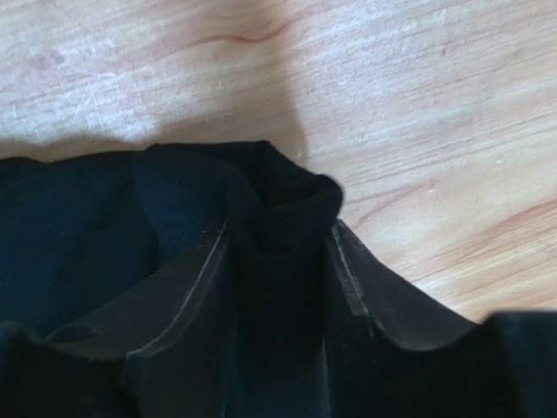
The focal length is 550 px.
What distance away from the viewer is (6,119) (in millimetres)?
157

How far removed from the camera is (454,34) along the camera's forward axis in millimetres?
154

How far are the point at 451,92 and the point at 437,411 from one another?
0.131 meters

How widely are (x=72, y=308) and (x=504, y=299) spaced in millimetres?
149

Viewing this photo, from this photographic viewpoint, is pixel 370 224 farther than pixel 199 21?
Yes

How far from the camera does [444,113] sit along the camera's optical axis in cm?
16.5

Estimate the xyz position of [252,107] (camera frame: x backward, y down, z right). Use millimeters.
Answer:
(-160, -30, -8)

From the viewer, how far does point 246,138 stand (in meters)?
0.164

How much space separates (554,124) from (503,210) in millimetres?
32

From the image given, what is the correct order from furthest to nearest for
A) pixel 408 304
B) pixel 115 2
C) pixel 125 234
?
1. pixel 125 234
2. pixel 115 2
3. pixel 408 304

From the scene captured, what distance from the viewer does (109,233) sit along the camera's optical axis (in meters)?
0.169

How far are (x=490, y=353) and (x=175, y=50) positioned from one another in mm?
134

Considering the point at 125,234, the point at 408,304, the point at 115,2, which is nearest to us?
the point at 408,304

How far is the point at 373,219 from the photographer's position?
7.09 inches

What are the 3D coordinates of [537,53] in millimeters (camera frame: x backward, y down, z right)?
(-158, -46, 77)

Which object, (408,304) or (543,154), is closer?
(408,304)

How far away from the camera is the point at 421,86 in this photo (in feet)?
0.527

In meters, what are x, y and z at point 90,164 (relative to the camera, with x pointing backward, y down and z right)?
(-0.162, -0.013, -0.056)

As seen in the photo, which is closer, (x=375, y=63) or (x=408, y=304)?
(x=408, y=304)

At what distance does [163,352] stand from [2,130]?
4.90 inches

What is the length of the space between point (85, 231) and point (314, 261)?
0.078m

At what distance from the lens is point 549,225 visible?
186mm

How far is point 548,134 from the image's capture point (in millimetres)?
170
